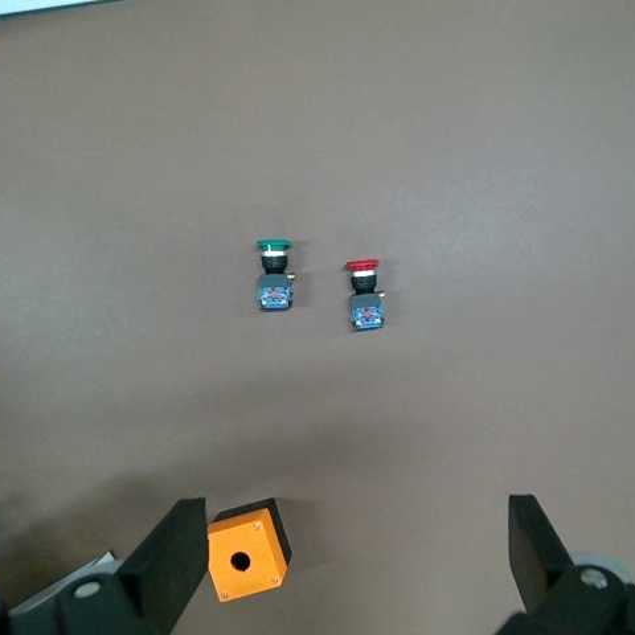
How big a vertical shift, in the gripper's frame, aims the gripper at the red button @ 364,295?
Options: down: 1.5 in | up: 1.5 in
up: 1.5 in
Along the gripper's forward direction, how far do the fingertips have left to the red button @ 364,295?
Options: 8.5 in | 16.4 in
16.4 in
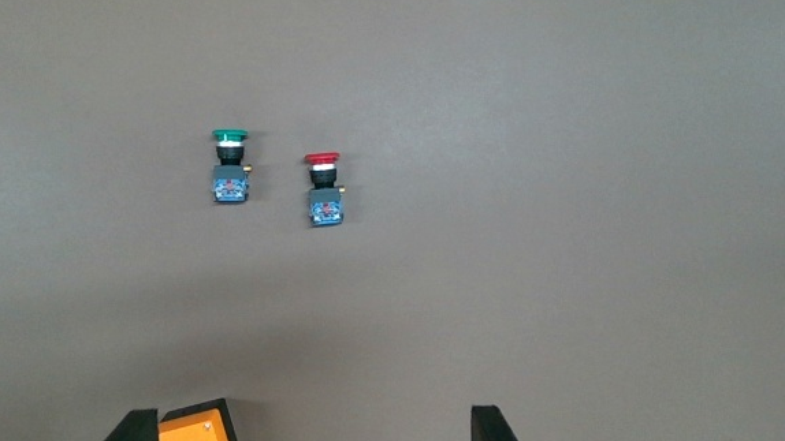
How big a vertical shift, in the gripper's frame, aims the gripper at the red button @ 323,189?
Options: down: 2.0 in | up: 2.0 in
up: 2.0 in
Along the gripper's forward direction, how far do the fingertips have left to the red button @ 323,189?
Options: 16.3 in | 34.2 in
16.3 in
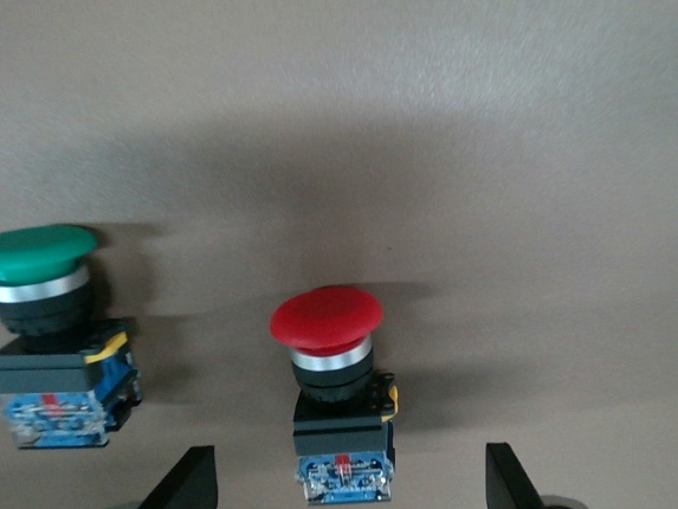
How big a vertical shift, in the gripper's frame, aims the gripper at the red button @ 335,397?
Options: down: 0.8 in | up: 0.8 in
up: 0.8 in
